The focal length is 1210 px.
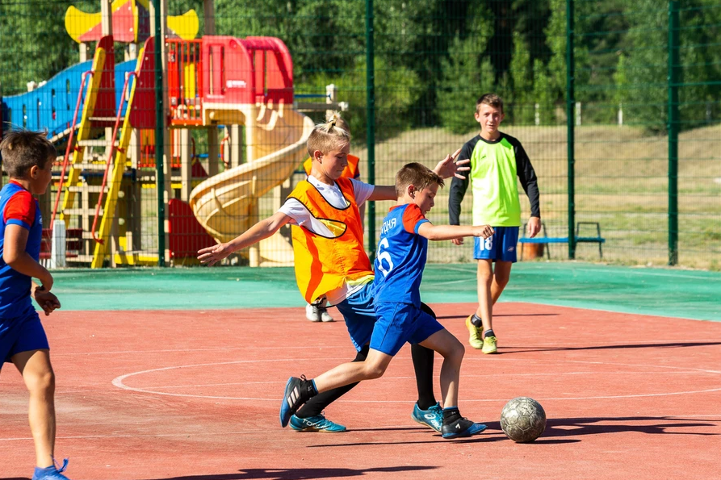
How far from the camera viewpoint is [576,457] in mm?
6187

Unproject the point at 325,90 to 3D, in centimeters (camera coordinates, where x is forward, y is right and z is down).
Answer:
(2244, -64, -277)

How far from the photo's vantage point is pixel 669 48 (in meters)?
18.1

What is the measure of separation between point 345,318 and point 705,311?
6.93m

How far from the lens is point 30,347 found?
5454mm

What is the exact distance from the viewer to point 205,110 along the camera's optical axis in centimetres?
1997

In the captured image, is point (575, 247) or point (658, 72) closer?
point (575, 247)

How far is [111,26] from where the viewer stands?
2191 cm

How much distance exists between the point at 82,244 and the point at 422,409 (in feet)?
46.0

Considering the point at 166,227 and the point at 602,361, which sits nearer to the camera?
the point at 602,361

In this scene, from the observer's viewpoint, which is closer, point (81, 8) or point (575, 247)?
point (575, 247)

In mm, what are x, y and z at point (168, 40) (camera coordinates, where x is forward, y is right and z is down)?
(19868, -3156, -3275)

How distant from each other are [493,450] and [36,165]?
276 centimetres

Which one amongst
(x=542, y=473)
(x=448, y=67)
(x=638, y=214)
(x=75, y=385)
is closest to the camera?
(x=542, y=473)

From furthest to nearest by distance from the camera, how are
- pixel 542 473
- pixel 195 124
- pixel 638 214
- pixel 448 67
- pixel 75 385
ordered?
pixel 638 214
pixel 448 67
pixel 195 124
pixel 75 385
pixel 542 473

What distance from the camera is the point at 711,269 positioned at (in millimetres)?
17174

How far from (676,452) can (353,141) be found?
810 inches

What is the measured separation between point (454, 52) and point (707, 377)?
13362 millimetres

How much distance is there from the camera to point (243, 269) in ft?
59.4

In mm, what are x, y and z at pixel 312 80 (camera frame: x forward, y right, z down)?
(37216, -1466, -4920)

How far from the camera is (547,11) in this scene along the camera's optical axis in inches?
2268

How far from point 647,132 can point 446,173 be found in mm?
39181

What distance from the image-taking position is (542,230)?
1066 inches
